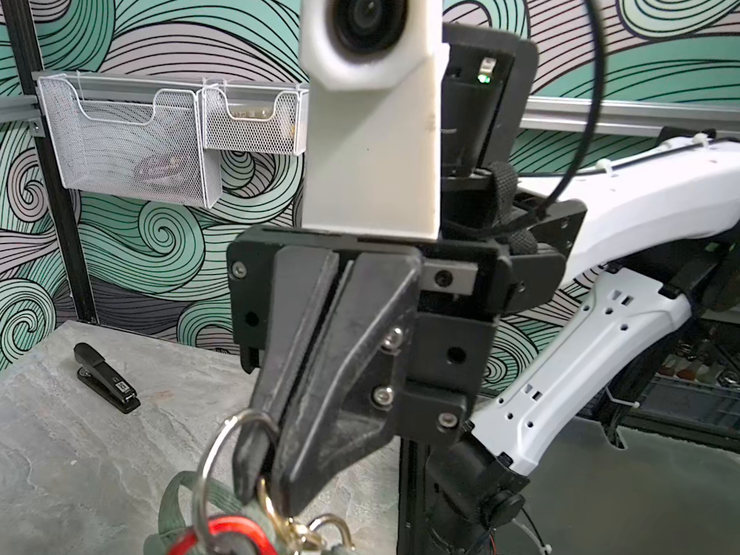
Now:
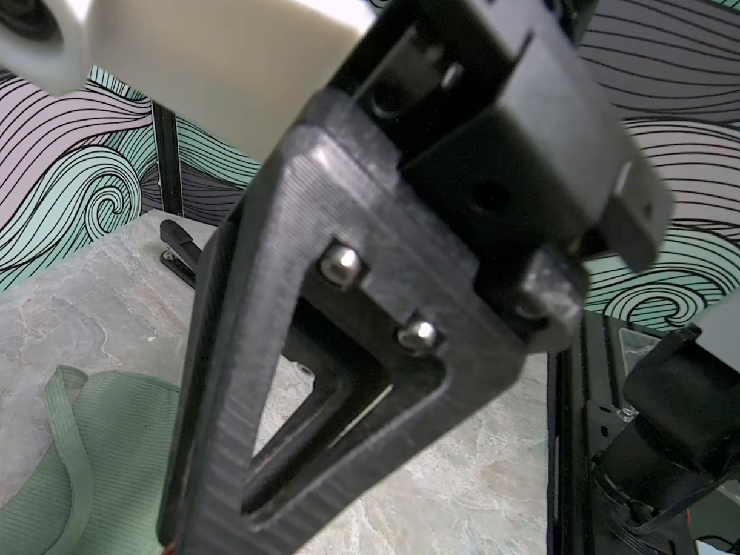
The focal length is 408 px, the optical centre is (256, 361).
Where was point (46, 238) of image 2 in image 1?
out of view
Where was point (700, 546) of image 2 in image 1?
out of view
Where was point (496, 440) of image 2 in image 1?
[360, 510]
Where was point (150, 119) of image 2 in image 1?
[56, 244]
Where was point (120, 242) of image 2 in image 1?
[37, 361]
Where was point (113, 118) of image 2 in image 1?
[22, 252]
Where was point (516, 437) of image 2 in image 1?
[375, 503]
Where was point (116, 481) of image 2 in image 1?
out of view
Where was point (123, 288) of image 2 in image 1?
[44, 412]
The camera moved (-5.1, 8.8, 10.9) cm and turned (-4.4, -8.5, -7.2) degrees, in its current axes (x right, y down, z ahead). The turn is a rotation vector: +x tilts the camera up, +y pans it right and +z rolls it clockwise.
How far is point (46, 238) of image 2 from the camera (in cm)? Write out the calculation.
In image 1: out of view, so can't triangulate
Depth by eye ≈ 65.0 cm
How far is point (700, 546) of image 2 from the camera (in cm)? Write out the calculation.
In image 1: out of view, so can't triangulate
Depth by eye ≈ 34.1 cm
